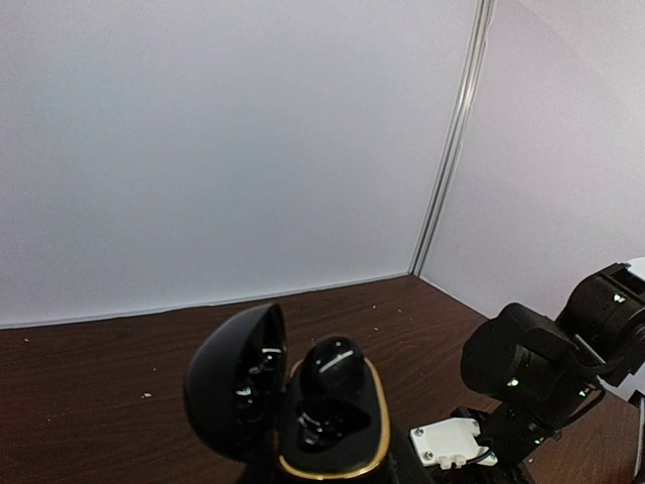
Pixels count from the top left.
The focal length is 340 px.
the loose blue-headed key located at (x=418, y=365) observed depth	no loose blue-headed key visible
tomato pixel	not found
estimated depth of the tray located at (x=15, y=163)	not visible
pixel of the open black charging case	(x=333, y=444)
